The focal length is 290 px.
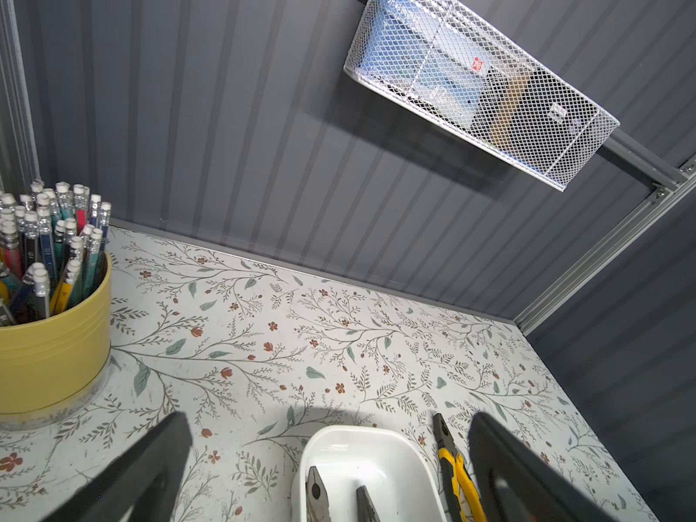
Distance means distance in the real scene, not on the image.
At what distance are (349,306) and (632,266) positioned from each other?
2.219ft

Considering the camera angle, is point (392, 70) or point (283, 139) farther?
point (283, 139)

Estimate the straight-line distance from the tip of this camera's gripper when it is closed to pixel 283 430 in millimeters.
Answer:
326

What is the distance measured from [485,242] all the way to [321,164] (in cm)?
43.6

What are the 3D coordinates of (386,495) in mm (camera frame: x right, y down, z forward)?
(47, 276, 374)

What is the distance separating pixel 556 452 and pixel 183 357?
668 millimetres

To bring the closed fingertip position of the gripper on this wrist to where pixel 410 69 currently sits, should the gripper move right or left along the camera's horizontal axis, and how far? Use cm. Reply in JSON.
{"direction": "right", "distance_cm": 8.8}

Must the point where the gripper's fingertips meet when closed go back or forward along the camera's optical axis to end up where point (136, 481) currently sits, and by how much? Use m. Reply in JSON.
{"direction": "back", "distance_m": 0.029}

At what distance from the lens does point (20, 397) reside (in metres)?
0.222

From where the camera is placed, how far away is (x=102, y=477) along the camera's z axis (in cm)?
6.3

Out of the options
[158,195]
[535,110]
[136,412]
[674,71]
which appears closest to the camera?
[136,412]

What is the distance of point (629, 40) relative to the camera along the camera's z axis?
1.659ft

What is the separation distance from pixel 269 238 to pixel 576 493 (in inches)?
23.24

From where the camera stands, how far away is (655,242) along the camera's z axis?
70.8 cm

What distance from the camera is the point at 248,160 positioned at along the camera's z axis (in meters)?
0.506

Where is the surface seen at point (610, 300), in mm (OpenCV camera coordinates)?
(632, 90, 758)

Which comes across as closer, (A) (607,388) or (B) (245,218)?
(B) (245,218)

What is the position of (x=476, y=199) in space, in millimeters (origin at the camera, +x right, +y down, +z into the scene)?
(270, -122, 646)

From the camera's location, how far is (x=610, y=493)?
0.556 meters

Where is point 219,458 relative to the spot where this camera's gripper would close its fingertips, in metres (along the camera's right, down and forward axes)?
(-0.137, 0.156, 0.222)

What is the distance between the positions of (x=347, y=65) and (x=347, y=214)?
0.268m

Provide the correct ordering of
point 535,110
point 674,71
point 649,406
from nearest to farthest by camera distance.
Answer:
point 535,110, point 674,71, point 649,406

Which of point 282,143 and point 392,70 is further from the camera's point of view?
point 282,143

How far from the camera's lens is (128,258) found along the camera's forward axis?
1.465 feet

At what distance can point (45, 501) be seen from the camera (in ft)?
0.771

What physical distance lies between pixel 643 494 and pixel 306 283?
78.3 cm

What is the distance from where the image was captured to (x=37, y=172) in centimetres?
44.4
